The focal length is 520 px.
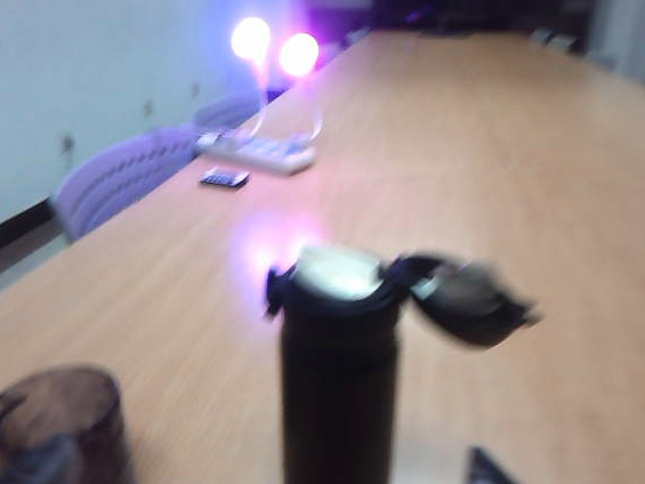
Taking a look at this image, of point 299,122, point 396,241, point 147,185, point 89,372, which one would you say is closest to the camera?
point 89,372

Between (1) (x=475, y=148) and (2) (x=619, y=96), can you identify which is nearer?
(1) (x=475, y=148)

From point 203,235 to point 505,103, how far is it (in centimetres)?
137.5

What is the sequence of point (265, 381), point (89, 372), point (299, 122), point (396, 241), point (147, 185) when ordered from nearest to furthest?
1. point (89, 372)
2. point (265, 381)
3. point (396, 241)
4. point (147, 185)
5. point (299, 122)

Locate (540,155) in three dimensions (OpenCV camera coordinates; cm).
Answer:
(50.0, -19.8, 120.5)

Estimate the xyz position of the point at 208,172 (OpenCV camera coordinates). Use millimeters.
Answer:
(-233, -141, 1057)

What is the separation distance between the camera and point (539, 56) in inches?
125.59

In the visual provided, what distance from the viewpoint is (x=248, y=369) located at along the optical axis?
0.498m

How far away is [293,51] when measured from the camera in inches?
42.49

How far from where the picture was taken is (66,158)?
2933 mm

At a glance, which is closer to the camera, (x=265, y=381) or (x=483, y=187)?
(x=265, y=381)

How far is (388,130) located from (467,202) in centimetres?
55.7

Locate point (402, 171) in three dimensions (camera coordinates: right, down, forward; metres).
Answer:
(0.168, -0.148, 1.095)

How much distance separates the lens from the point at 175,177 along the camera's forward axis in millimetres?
1044

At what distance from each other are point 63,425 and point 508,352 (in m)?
0.407

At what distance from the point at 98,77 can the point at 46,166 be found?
0.701 metres

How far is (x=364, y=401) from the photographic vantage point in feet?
0.826

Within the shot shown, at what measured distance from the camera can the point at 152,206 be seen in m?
0.902

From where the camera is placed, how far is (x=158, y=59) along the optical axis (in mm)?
3799

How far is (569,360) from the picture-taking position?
52.0 centimetres

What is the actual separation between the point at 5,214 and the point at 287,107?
1692mm

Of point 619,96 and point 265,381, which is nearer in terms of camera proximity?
point 265,381

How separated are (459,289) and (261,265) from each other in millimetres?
481
